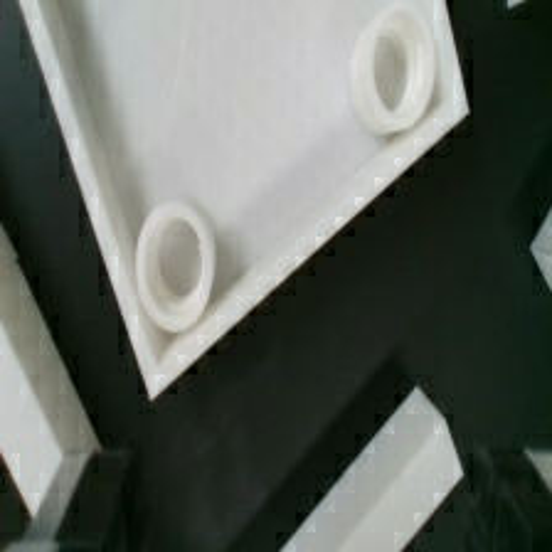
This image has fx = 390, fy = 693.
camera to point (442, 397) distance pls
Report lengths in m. Maybe 0.225 m.
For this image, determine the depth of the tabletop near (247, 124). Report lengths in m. Close to 0.196 m.
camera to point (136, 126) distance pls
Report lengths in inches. Depth: 7.5 in.
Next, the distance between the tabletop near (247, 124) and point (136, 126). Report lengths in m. They're about 0.054 m apart.
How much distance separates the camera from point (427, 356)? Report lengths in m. Around 0.222 m.
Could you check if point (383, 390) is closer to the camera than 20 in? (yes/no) yes
